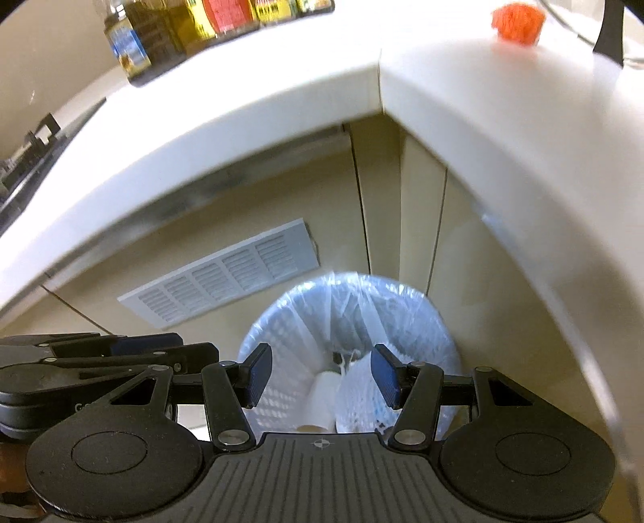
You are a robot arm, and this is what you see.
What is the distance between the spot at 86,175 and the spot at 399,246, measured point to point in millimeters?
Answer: About 348 mm.
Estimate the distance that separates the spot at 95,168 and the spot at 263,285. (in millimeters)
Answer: About 225 mm.
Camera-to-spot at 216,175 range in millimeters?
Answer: About 212 mm.
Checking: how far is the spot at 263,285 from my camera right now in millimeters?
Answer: About 347 mm.
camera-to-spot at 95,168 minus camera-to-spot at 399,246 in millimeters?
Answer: About -191 mm.
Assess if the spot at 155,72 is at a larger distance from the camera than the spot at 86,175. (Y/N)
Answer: Y.
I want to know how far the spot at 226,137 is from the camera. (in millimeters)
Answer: About 175 mm.
